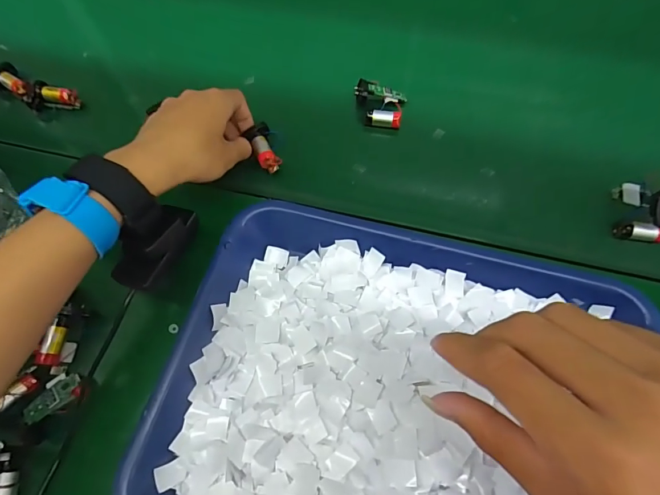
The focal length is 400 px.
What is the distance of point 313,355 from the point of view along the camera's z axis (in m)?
0.307

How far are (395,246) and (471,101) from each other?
0.203 meters

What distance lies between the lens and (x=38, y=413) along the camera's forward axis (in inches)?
11.15

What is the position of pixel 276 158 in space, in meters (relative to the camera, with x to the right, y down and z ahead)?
(-0.052, -0.085, 0.384)

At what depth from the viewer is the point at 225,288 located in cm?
32.0

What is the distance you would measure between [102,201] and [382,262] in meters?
0.206

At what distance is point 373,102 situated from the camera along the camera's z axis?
0.416 metres

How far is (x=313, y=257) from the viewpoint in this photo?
1.130 feet

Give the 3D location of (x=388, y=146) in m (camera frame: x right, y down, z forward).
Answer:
(0.060, -0.103, 0.409)

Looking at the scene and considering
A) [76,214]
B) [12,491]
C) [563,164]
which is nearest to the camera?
[76,214]

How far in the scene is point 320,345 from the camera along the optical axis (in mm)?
306

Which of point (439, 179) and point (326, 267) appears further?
point (439, 179)

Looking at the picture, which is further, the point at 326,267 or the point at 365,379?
the point at 326,267

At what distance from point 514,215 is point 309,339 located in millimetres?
221

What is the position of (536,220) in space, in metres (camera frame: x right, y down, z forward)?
(0.189, -0.024, 0.368)

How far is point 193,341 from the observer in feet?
0.963

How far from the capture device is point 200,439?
279 millimetres

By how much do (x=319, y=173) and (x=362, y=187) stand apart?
0.148 ft

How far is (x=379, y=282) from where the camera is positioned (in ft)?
1.071

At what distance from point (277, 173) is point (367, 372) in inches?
8.13

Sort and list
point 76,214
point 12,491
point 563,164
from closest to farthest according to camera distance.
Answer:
point 76,214
point 12,491
point 563,164

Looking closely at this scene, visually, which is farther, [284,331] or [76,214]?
[284,331]

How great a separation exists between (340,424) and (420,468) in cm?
5.9
